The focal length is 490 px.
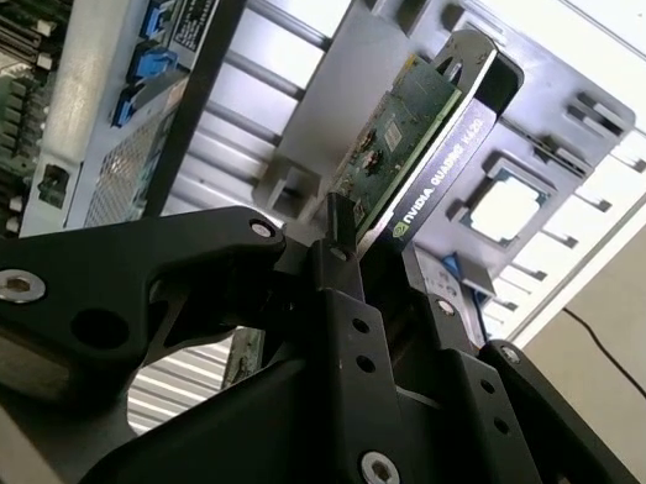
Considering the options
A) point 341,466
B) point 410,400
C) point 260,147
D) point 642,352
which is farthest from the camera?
point 642,352

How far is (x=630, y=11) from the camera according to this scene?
0.313m

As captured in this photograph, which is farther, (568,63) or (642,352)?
(642,352)

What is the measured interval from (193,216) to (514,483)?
0.075 metres

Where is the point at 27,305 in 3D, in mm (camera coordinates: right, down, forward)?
(-39, 8, 65)

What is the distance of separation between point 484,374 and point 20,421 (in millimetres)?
77

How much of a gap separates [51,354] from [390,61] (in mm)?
315

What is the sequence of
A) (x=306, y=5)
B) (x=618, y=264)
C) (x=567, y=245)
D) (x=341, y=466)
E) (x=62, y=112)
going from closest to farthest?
1. (x=341, y=466)
2. (x=62, y=112)
3. (x=306, y=5)
4. (x=567, y=245)
5. (x=618, y=264)

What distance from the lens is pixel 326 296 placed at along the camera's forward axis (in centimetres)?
9.4

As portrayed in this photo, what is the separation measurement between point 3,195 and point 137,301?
1.233 feet

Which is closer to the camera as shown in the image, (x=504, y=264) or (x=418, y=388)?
(x=418, y=388)

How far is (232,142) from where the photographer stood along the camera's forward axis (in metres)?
0.373

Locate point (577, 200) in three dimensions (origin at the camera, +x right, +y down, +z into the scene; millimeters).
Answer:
(204, -33, 381)

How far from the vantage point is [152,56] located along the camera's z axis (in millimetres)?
208

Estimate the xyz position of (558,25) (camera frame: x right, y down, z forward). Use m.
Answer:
(0.157, -0.145, 0.319)

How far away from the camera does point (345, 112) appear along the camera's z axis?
353mm

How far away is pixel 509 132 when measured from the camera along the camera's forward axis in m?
0.350

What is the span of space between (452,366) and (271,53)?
0.295 meters

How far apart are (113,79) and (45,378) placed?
0.157 metres

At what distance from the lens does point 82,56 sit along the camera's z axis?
180 mm

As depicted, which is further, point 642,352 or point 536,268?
point 642,352

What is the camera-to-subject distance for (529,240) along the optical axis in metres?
0.394

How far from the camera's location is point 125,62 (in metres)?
0.195
